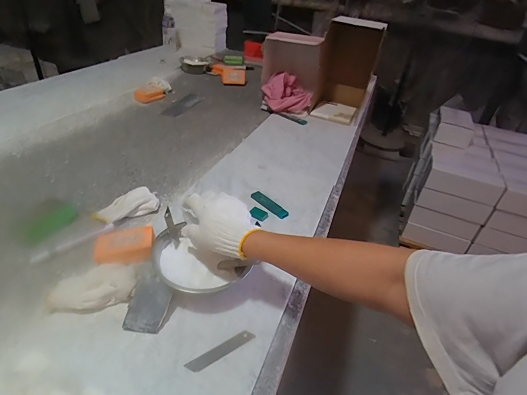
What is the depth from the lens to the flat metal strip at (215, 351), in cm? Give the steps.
Edges: (188, 369), (251, 333)
Real span across the line of sight ~ 10.1 cm
Apparent span = sqrt((251 - 188)**2 + (369 - 333)**2) = 73 px
Focal length ~ 320 px
Depth = focal length * real span / apparent span = 320 * 10.1 / 73 = 44.3 cm
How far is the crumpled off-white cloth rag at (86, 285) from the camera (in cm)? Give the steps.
Edges: (46, 303), (136, 276)
Real span across the line of sight ~ 14.2 cm
Apparent span = sqrt((136 - 46)**2 + (303 - 276)**2) = 94 px
Depth = focal length * real span / apparent span = 320 * 14.2 / 94 = 48.3 cm
